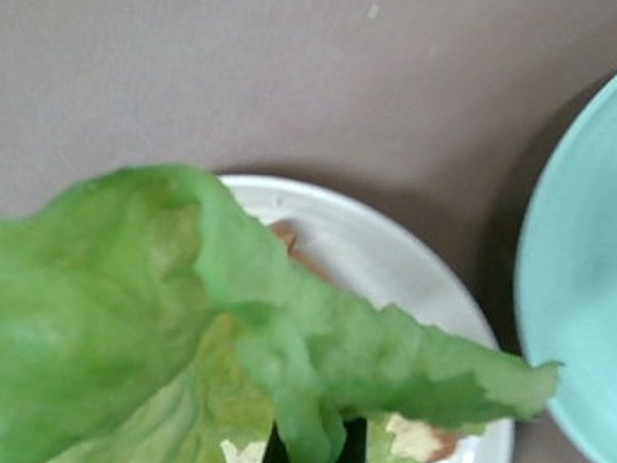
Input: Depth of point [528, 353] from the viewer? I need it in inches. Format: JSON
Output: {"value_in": 9.6}
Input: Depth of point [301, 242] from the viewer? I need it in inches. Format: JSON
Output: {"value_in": 10.3}
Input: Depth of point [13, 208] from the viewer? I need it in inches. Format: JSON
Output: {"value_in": 11.8}
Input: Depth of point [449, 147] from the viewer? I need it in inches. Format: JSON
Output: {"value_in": 10.1}
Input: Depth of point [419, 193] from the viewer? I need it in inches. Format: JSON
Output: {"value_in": 10.4}
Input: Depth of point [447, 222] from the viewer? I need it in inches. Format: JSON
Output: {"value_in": 10.4}
